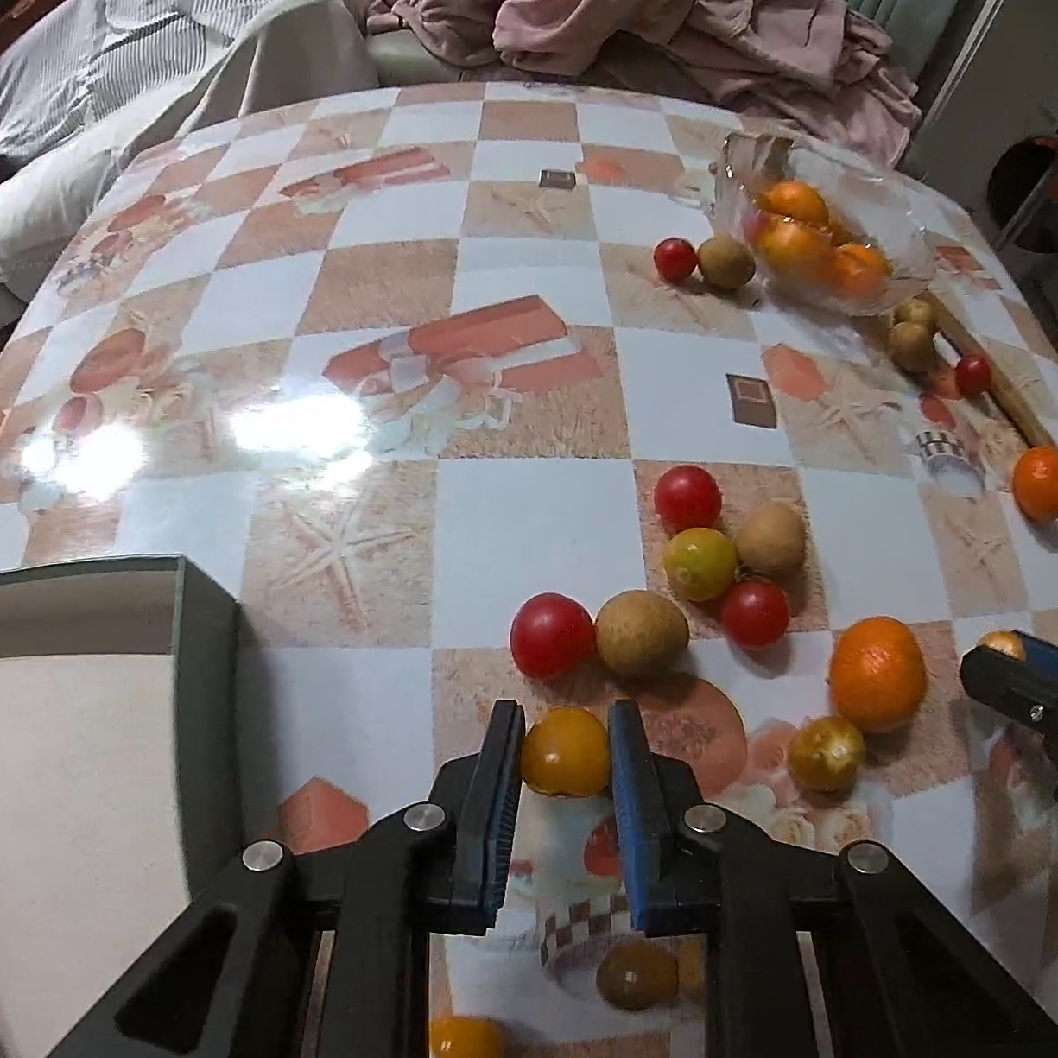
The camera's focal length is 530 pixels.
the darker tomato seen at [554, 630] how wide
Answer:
Approx. 2.3 cm
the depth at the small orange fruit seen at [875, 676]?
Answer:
Approx. 14.2 cm
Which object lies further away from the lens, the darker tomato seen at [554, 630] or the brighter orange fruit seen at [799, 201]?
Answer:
The brighter orange fruit
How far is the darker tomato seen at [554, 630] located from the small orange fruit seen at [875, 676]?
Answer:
Approx. 9.9 cm
